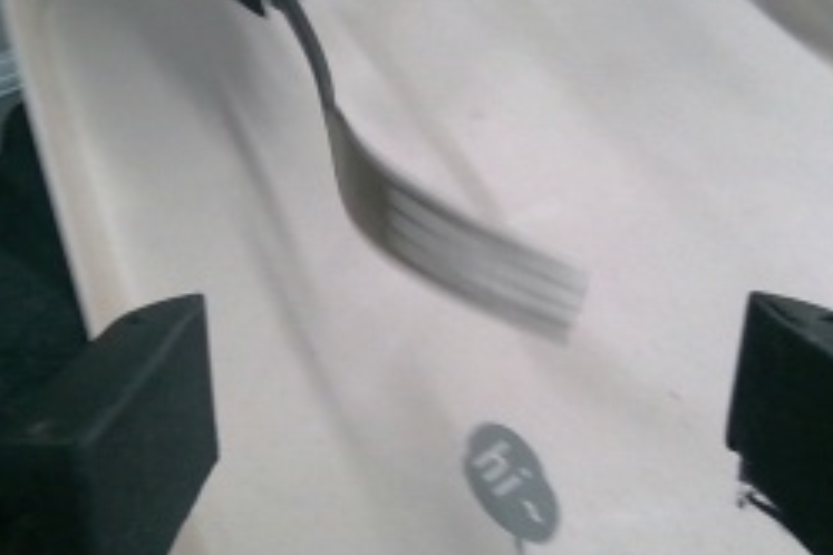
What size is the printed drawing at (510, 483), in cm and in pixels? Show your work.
Actual size ≈ 3.2 cm
Edges: (476, 428), (545, 539)
Size in the image = √((545 − 476)² + (539 − 428)²) = 131 px
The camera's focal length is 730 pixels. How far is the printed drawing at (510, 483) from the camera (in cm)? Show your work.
Distance = focal length × actual size / size in the image = 730 × 3.2 / 131 = 17.8 cm
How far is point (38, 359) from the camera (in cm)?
22.3
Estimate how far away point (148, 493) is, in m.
0.078
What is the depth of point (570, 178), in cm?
22.6
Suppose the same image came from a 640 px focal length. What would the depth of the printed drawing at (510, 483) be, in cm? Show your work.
Distance = focal length × actual size / size in the image = 640 × 3.2 / 131 = 15.6 cm
